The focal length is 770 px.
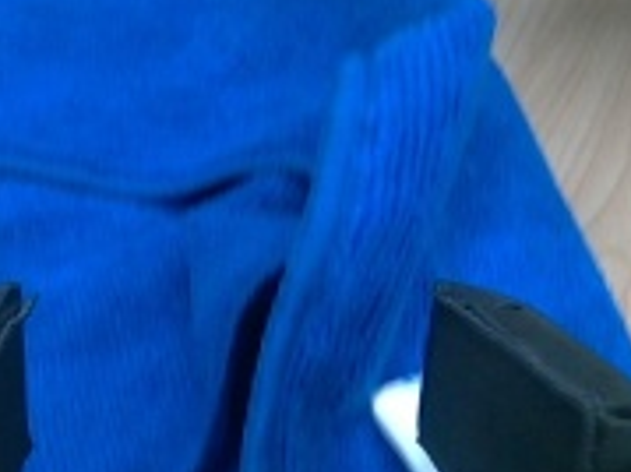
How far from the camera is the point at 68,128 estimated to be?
191 mm

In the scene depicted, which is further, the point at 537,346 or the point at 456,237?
the point at 456,237

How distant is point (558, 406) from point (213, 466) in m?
0.085

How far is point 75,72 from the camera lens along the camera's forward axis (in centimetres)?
20.1

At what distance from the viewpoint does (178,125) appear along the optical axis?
0.197 meters

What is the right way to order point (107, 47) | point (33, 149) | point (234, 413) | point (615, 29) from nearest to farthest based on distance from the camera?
point (234, 413)
point (33, 149)
point (107, 47)
point (615, 29)

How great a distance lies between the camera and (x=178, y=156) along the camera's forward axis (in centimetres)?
19.0

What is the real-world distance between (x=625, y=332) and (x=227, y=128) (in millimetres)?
102

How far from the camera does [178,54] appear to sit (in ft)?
0.686

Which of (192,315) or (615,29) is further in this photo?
(615,29)

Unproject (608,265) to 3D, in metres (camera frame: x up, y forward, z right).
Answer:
(-0.008, 0.204, 0.069)

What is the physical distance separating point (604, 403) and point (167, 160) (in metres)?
0.134

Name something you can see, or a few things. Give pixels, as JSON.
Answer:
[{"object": "thick folded ridge", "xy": [340, 350]}]

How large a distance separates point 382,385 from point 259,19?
107mm

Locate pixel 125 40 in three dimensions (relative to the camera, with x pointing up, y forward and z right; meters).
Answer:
(0.054, 0.209, -0.052)

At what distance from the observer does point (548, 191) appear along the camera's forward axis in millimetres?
209

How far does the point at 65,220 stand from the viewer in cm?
17.7

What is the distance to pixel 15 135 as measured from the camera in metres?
0.187
